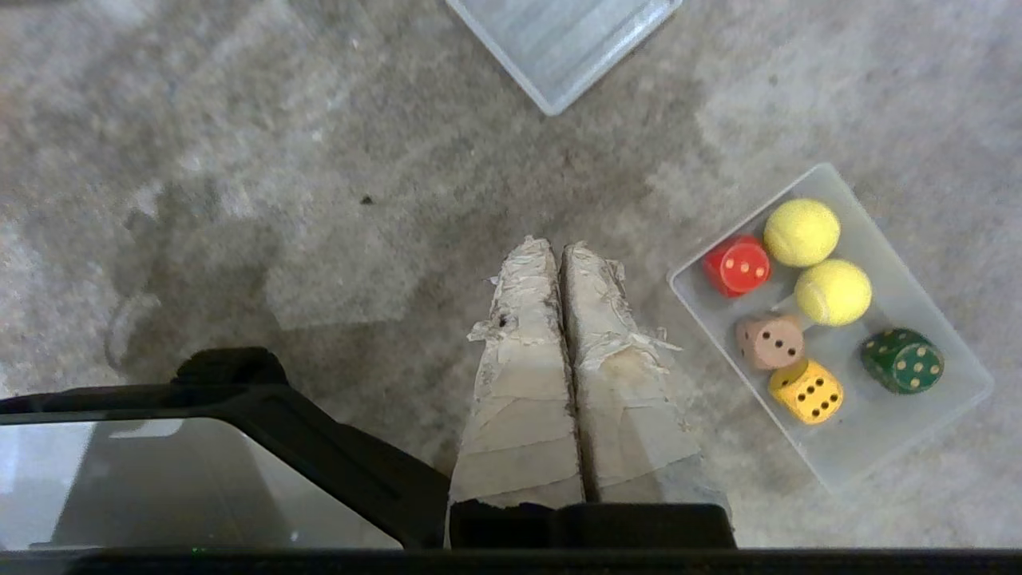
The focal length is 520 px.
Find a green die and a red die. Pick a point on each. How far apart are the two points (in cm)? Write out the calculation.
Green die: pixel (901, 361), depth ≈ 48.4 cm
Red die: pixel (738, 265), depth ≈ 48.5 cm
Gap across the image ≈ 18.1 cm
Depth gap = 48.5 - 48.4 = 0.1 cm
Distance = √(gap across the image² + depth gap²) = √(18.1² + 0.1²) = 18.1 cm
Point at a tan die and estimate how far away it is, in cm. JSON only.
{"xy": [770, 341], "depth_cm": 49.1}
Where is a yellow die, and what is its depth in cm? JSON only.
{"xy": [806, 391], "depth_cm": 49.6}
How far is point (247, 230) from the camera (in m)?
0.571
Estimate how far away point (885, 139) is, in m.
0.506
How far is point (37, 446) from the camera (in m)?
0.352
